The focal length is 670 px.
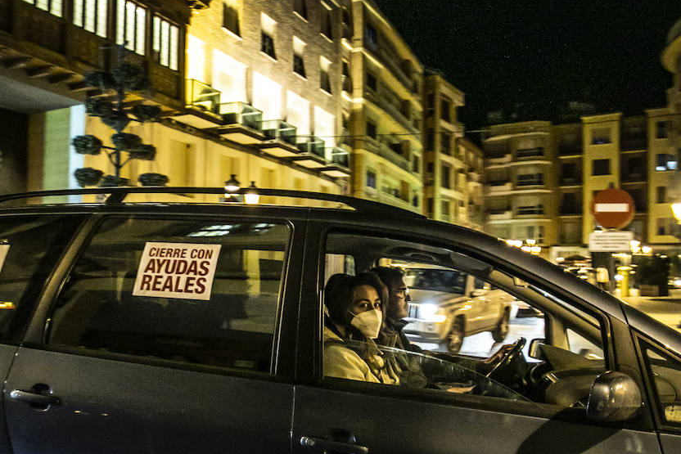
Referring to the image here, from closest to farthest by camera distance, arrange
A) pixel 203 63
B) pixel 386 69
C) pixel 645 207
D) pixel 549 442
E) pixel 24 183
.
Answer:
pixel 549 442 → pixel 24 183 → pixel 203 63 → pixel 386 69 → pixel 645 207

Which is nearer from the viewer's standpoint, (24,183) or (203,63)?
(24,183)

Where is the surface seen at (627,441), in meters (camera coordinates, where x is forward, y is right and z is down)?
(2.12, 0.88, 0.66)

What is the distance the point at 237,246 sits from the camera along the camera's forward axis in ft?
8.81

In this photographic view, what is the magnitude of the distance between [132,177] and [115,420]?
22.4 m

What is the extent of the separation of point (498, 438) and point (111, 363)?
144cm

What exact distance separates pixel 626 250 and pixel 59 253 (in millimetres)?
7231

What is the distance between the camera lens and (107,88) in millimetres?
12633

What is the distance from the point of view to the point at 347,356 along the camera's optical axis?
255cm

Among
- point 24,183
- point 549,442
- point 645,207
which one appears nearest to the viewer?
point 549,442

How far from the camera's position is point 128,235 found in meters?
2.81

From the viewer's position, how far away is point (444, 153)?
59.8 meters

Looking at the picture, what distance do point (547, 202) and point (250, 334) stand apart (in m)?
70.1

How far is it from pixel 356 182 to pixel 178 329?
3815 cm

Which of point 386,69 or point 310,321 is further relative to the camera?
point 386,69

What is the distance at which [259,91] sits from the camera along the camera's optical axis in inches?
1266

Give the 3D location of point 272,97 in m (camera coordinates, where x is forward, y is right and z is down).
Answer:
(33.36, -3.39, -6.36)

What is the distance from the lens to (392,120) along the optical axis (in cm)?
4643

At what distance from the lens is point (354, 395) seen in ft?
7.49

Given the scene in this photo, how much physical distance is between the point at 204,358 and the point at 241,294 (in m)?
0.28

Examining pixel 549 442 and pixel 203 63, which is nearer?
pixel 549 442

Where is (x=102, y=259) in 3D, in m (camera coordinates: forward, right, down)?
(2.76, -1.01, 0.14)

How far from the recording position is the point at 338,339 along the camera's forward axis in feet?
8.85
